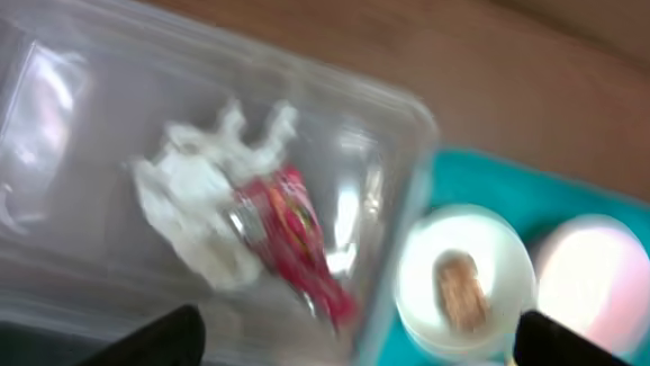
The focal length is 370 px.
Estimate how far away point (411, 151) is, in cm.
33.8
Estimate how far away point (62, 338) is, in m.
0.289
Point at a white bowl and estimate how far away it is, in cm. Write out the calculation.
Pixel: (463, 228)
Edge pixels: (394, 288), (533, 275)
Size in the image = √((533 − 394)² + (288 − 275)²) = 140 px
True size ≈ 11.9 cm
Depth = focal length × true size / size in the image = 370 × 11.9 / 140 = 31.4 cm
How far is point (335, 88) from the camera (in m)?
0.319
